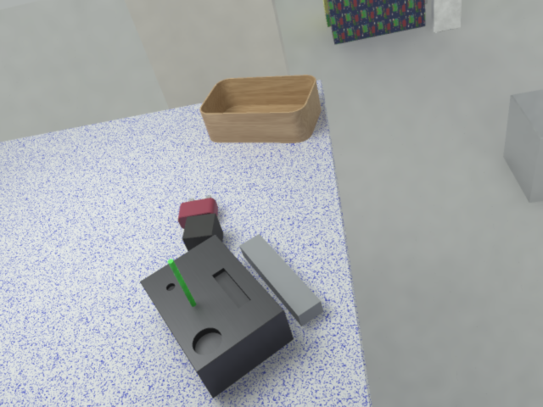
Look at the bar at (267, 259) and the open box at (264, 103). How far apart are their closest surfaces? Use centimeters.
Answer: 18.3
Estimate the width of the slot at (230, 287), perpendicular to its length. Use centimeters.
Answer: 1.3
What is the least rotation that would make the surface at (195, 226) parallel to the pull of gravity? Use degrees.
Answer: 90
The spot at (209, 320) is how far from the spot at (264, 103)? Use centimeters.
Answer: 41.5
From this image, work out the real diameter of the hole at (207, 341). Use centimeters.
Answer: 2.6
